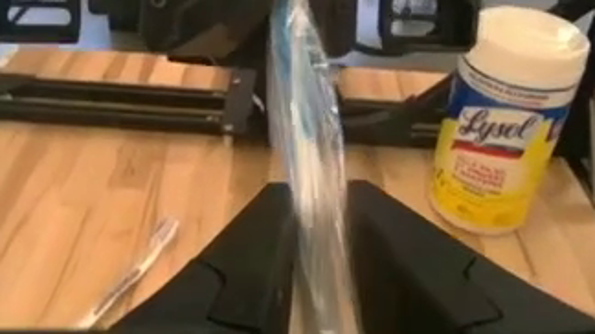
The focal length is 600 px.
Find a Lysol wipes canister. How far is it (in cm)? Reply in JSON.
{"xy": [518, 72], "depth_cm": 51.4}
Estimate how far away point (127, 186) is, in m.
0.651
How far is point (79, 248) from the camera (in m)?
0.573
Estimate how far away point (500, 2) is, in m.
3.203
